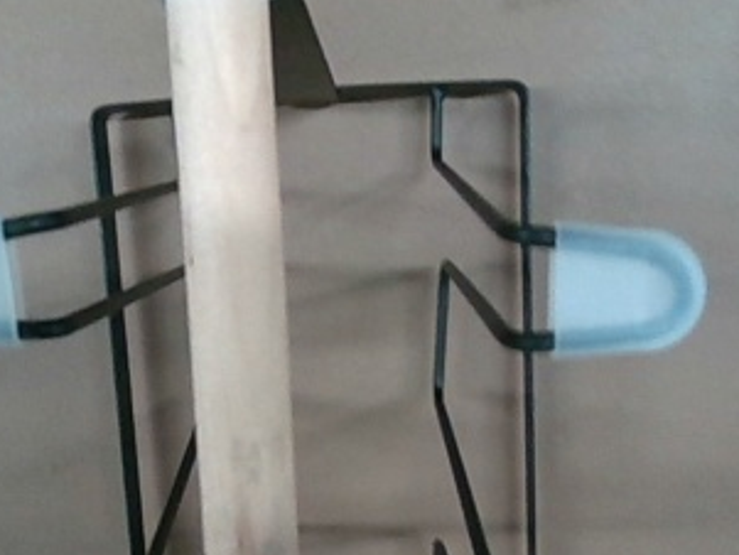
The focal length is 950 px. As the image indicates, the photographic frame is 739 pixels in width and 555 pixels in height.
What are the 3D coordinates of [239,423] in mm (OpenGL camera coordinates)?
(-17, -19, -124)

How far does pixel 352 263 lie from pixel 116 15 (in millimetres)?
106

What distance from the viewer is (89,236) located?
1.007 feet

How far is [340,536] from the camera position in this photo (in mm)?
314

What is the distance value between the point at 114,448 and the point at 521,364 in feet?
0.453

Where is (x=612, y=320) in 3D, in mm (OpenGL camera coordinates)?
(38, -7, -152)

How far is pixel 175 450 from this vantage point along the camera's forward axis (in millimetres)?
313

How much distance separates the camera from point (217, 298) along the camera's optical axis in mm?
123

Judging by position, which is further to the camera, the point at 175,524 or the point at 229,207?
the point at 175,524

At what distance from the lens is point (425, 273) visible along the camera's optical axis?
0.305 meters

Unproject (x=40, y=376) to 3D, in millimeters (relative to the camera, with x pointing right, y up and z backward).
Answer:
(-110, -33, -312)

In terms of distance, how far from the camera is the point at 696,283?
14.9 cm

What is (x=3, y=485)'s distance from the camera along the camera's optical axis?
31.6 centimetres

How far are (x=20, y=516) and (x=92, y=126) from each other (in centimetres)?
13.4

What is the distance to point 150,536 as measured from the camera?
0.316 m

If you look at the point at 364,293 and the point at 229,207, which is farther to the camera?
the point at 364,293

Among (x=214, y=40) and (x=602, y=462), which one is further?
(x=602, y=462)

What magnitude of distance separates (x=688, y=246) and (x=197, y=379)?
0.708 feet

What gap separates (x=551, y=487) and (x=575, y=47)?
139mm

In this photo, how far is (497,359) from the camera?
307mm
